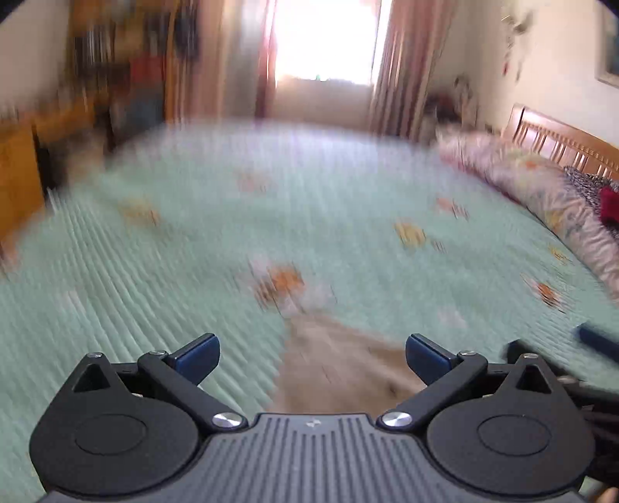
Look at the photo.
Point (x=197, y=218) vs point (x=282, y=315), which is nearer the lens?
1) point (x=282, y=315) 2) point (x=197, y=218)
1) point (x=282, y=315)
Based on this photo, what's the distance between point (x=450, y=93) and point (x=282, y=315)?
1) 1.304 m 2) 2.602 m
2) 2.602 m
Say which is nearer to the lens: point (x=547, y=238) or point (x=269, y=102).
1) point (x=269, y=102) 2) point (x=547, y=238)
2) point (x=547, y=238)
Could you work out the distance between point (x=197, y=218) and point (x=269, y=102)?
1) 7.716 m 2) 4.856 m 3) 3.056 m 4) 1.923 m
4) 1.923 m
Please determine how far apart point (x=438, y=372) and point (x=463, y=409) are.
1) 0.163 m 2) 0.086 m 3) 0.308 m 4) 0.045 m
4) 0.045 m
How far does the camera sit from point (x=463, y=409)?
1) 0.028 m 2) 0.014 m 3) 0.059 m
3) 0.059 m
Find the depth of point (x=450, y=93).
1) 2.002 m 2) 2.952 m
1) 2.002 m
